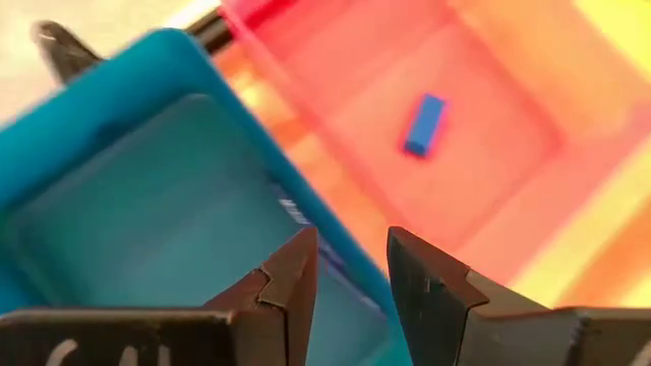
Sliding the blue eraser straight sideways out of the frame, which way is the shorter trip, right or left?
Right.

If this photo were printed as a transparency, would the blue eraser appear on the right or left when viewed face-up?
Right.

